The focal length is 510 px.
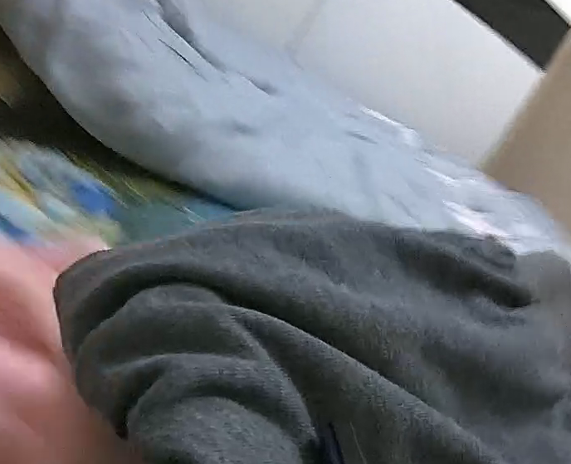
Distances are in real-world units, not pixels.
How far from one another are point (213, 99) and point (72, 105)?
21.9 cm

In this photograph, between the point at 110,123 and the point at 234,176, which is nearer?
the point at 110,123

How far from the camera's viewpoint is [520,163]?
341.8 cm

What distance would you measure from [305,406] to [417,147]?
1.391m

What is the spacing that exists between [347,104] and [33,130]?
1.005m

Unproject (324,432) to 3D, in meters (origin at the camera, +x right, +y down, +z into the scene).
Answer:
(0.009, 0.042, 0.102)

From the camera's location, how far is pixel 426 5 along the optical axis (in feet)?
5.894

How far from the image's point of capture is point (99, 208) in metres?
0.484

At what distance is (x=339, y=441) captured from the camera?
0.096 meters

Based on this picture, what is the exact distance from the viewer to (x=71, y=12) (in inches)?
18.32

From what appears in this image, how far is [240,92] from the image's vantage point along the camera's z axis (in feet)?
2.563

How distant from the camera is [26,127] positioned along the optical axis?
1.727ft

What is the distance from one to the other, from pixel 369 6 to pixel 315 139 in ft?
4.005

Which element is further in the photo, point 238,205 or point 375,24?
point 375,24

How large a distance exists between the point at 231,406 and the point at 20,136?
51.8cm

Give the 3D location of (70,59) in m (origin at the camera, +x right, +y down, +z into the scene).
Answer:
(-0.222, -0.189, 0.482)

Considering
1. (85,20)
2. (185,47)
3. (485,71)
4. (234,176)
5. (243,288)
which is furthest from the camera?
(485,71)

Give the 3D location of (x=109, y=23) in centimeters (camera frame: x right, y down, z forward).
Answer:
(-19.2, -23.9, 51.3)

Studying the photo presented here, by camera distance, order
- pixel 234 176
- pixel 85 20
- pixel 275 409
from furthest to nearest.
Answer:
pixel 234 176 > pixel 85 20 > pixel 275 409

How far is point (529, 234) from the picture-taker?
1250mm

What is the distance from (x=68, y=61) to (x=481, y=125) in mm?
1998

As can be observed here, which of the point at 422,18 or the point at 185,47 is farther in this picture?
the point at 422,18

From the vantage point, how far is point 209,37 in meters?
0.958
